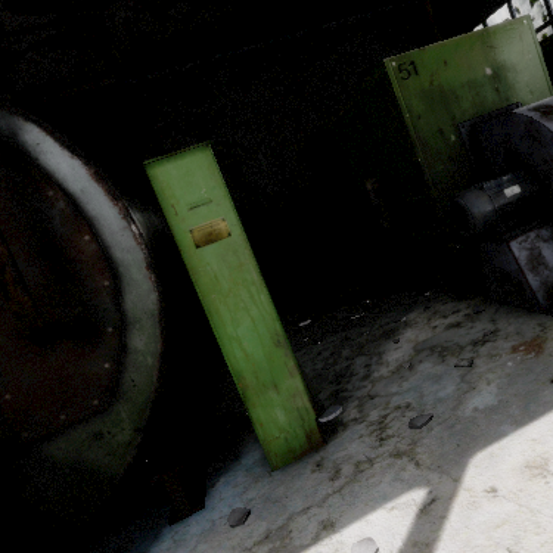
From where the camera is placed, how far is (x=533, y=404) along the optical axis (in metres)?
3.03

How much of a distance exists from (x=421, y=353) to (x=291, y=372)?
5.29ft

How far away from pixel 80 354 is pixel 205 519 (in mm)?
1431

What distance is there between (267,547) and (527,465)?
159 cm

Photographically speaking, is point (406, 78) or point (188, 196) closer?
point (188, 196)

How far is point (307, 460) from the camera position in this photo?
3677mm

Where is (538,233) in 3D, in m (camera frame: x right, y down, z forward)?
(2.63, -0.43, 4.34)

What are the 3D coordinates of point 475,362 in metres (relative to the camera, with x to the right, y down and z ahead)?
(1.74, 0.74, 3.95)

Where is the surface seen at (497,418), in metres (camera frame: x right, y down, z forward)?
(1.51, 0.95, 3.08)

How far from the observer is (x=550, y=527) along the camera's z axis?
2.13 meters

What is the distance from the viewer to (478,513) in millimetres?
2414

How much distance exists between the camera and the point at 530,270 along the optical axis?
4.28 m

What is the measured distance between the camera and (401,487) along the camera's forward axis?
2.89m

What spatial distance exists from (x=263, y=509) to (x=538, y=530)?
1.80 metres

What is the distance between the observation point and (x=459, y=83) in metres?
5.12

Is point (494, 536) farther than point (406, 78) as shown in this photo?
No

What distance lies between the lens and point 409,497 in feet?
9.11

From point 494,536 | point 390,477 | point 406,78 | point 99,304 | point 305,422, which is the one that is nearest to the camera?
point 494,536

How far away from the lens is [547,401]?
2.98m

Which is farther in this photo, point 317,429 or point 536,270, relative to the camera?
point 536,270

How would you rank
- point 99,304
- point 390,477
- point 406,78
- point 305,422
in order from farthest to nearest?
1. point 406,78
2. point 305,422
3. point 99,304
4. point 390,477

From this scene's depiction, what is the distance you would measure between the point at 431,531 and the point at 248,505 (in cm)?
143

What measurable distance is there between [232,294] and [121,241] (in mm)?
837
